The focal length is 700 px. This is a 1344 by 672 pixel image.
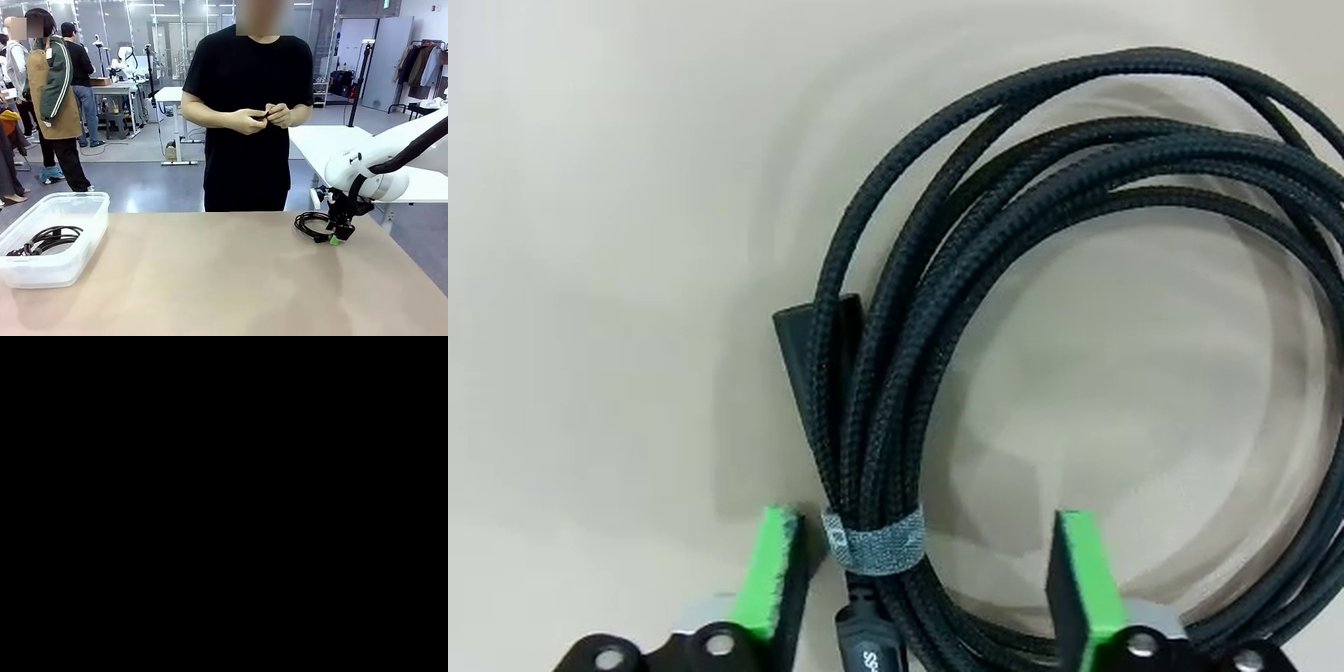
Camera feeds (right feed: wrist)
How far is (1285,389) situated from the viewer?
0.520 ft

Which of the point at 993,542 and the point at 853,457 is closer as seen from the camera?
the point at 853,457

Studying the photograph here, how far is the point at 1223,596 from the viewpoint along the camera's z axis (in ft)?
0.552

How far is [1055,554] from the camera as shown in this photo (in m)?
0.131

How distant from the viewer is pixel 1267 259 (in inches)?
5.99

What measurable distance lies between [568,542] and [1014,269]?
12.1 cm

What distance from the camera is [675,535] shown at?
0.150m

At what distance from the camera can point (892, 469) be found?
5.17 inches

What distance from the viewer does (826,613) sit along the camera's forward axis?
0.515 feet

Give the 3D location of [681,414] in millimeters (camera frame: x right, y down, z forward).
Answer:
(-46, 17, 145)

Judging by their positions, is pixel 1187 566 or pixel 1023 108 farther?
pixel 1187 566

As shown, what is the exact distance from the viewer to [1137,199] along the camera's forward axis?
136 mm

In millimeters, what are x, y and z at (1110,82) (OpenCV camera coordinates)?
(46, -55, 141)

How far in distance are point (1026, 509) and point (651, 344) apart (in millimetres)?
92

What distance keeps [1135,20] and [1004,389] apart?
0.088 meters

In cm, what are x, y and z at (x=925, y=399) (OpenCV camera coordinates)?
(0.5, 1.2, 13.1)

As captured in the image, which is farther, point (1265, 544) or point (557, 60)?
point (1265, 544)

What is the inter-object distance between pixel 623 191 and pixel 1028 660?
0.140 m

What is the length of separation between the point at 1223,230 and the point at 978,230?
2.61 inches

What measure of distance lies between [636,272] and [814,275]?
0.037 metres

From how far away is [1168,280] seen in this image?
0.150 m
